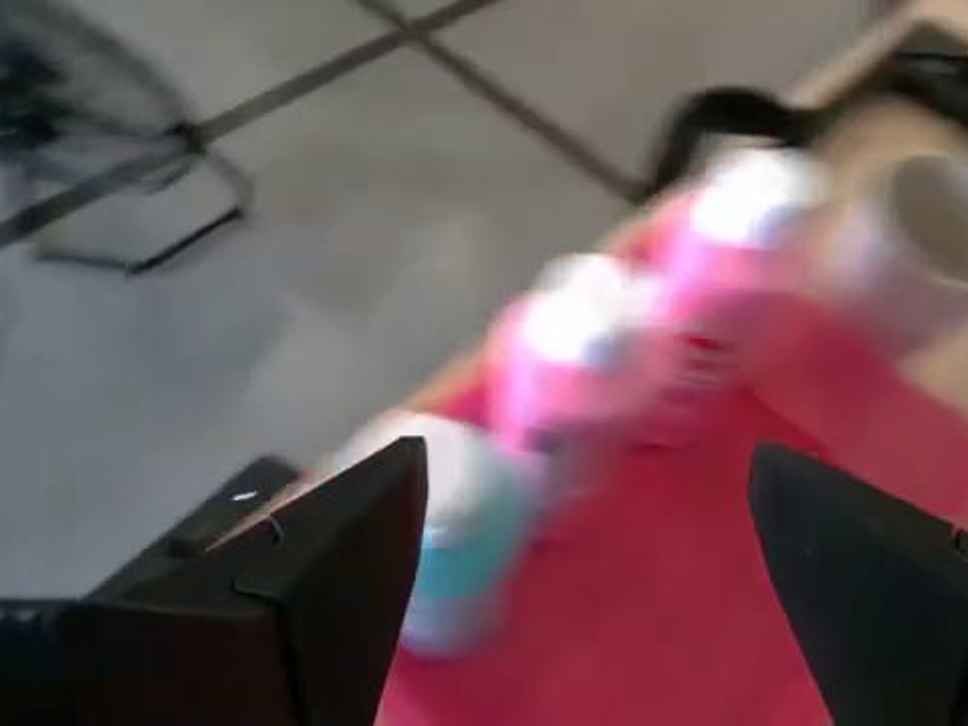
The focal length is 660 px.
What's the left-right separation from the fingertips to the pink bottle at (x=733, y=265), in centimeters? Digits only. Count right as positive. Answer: 5.7
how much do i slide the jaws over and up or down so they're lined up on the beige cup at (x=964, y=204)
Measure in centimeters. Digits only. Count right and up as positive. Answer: 19.5, 2.4
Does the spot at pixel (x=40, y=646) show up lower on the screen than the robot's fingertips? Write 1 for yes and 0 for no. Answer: 1
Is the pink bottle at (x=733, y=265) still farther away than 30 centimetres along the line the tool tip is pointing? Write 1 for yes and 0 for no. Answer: 0
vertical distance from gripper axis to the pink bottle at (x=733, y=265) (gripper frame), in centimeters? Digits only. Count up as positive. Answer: 1.3
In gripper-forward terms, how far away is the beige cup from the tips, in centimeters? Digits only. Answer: 22.0
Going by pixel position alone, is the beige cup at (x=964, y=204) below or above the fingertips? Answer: above
